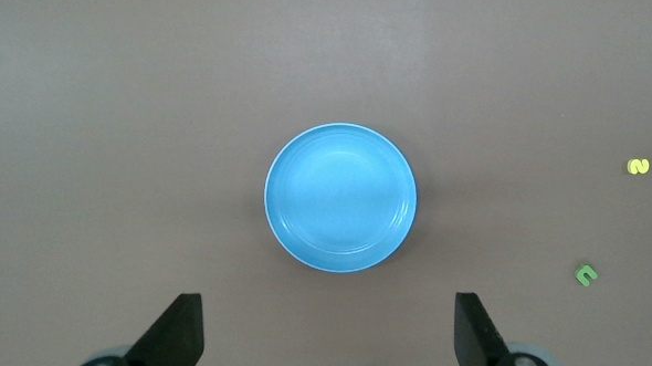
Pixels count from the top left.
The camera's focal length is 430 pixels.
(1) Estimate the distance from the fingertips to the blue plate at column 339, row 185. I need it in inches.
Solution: 16.1 inches
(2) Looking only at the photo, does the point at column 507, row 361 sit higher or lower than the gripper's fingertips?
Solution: lower
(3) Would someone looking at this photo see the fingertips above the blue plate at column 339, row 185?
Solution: no
